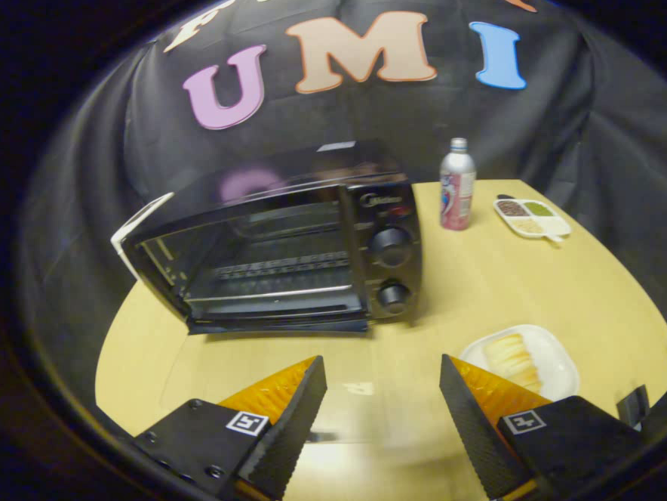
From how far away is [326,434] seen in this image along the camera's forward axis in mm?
199

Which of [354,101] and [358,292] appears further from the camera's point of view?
[354,101]

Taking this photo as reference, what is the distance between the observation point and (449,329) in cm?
27.9

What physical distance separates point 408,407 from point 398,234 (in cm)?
21.3

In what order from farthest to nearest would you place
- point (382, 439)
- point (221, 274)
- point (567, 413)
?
1. point (221, 274)
2. point (382, 439)
3. point (567, 413)

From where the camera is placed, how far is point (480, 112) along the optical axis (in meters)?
0.524

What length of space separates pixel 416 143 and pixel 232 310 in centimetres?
66.4

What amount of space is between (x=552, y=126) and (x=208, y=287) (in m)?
1.049

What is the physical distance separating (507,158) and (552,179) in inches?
9.25

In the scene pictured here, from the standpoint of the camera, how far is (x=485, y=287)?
0.318 metres

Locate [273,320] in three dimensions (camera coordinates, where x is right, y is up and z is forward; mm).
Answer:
(-81, -101, 304)

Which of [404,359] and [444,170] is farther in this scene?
[444,170]

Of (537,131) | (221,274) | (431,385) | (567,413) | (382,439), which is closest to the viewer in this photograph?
(567,413)

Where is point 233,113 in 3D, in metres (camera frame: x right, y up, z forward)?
(-0.333, 0.469, 0.595)

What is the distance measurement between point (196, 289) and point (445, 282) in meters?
0.380

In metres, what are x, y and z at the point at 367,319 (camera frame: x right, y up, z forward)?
(0.043, -0.103, 0.312)

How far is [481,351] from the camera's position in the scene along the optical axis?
230 mm

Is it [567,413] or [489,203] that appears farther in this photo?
[489,203]

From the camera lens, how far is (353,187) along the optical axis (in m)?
0.186

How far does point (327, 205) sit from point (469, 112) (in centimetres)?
65.5

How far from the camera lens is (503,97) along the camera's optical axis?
18.22 inches

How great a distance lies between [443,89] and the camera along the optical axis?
0.499 m

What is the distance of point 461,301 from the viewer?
1.016 feet
